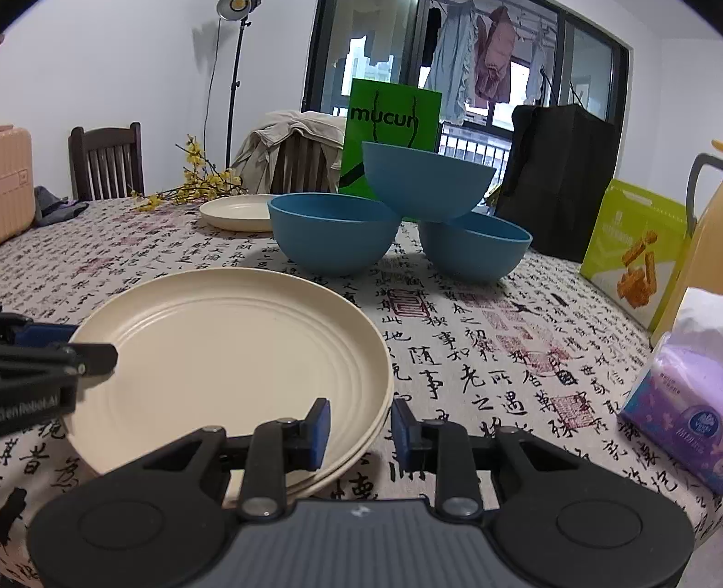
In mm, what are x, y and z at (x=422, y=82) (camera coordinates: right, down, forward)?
(532, -1877, 2561)

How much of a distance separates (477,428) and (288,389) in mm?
122

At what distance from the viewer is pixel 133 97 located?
3.338 ft

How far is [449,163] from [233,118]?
1841 mm

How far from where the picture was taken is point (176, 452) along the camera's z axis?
0.070 m

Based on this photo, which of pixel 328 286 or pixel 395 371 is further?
pixel 328 286

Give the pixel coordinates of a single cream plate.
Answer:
(236,212)

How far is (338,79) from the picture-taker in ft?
6.576

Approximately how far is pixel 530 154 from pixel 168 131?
1638mm

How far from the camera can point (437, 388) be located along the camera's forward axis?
0.232 metres

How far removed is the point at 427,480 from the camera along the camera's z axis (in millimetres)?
161

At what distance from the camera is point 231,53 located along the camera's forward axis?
1.501 metres

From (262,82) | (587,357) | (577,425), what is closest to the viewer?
(577,425)

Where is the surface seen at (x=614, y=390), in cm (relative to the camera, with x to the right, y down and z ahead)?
(24.0, 8.5, 24.8)

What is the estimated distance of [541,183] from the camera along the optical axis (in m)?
0.664

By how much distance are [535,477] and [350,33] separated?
2.561 metres

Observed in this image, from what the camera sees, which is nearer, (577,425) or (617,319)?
(577,425)

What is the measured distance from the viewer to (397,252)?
1.623 feet
